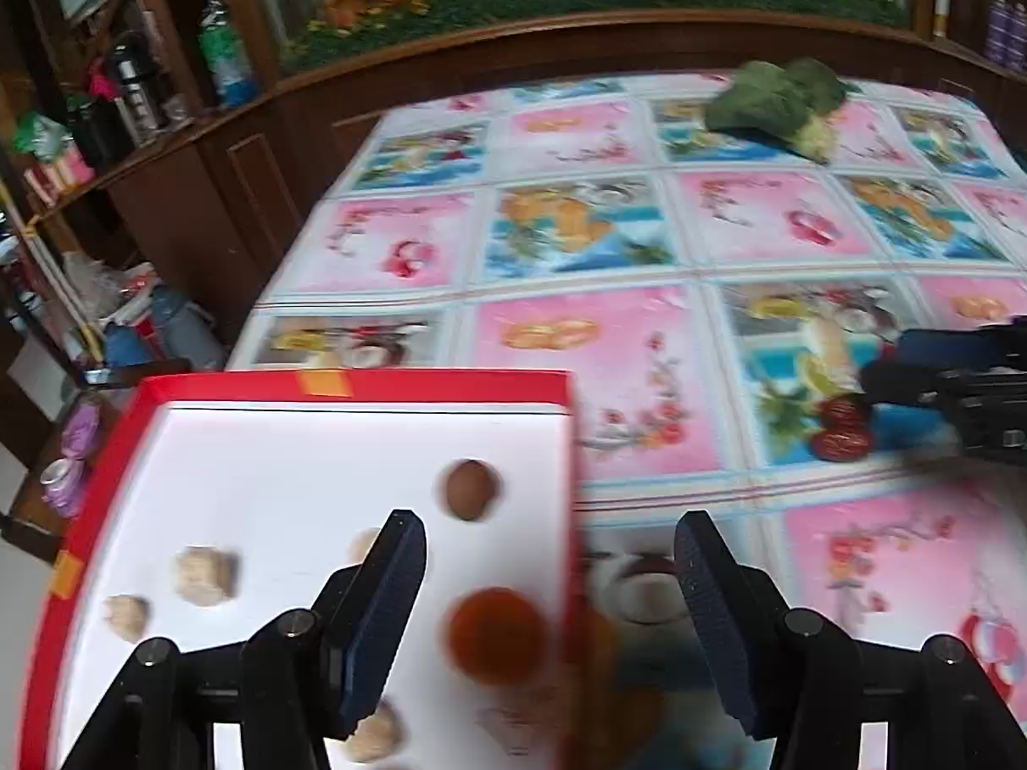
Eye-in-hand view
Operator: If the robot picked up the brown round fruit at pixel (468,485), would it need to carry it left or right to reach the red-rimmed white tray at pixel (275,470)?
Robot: Left.
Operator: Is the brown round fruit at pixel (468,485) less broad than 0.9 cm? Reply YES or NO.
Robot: NO.
